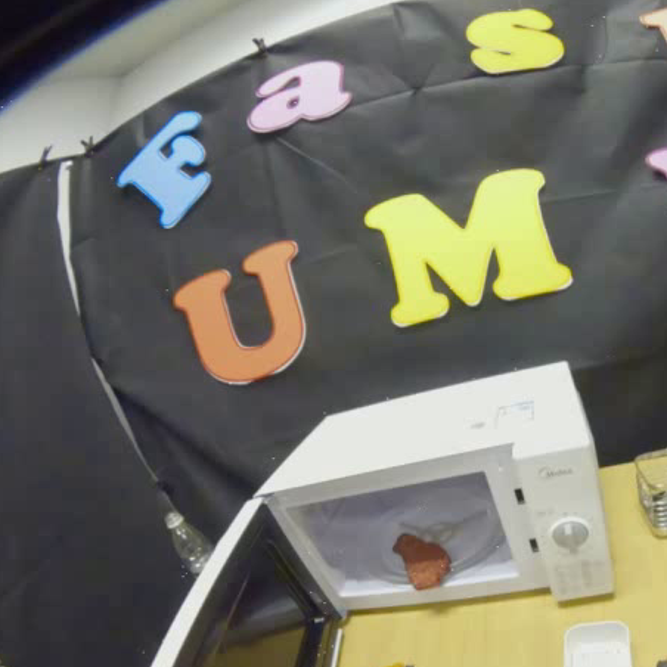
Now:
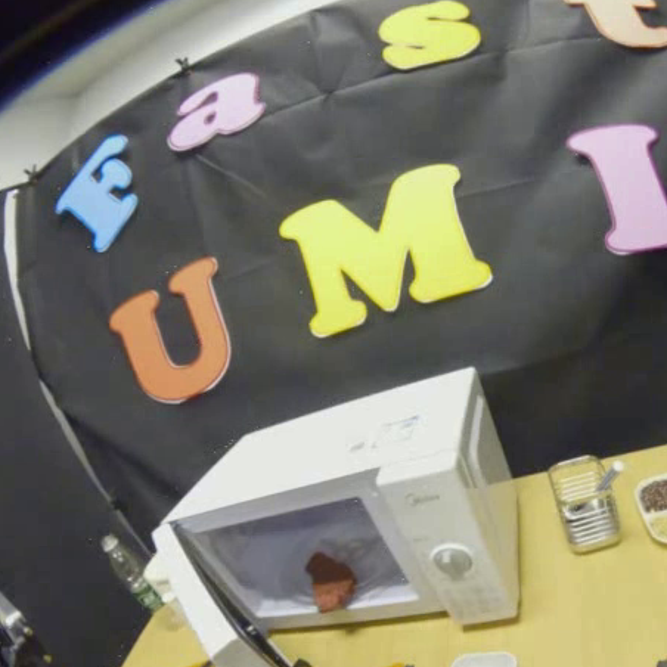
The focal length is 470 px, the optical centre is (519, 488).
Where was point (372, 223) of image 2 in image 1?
[458, 220]
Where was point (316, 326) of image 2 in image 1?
[397, 316]
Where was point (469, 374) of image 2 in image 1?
[563, 367]
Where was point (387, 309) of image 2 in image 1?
[469, 303]
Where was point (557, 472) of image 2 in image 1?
[641, 463]
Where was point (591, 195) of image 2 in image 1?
[666, 210]
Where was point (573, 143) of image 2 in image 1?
[651, 160]
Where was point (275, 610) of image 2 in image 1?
[360, 589]
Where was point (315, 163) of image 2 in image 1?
[403, 156]
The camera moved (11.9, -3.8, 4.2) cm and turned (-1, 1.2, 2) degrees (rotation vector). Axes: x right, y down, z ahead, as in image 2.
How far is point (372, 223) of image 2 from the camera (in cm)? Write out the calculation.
Match in image 1: (458, 220)
Lens distortion: too large to triangulate
Depth by eye ~ 71.1 cm
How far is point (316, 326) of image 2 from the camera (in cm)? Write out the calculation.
Match in image 1: (397, 316)
Lens distortion: too large to triangulate
Depth by eye ~ 80.7 cm
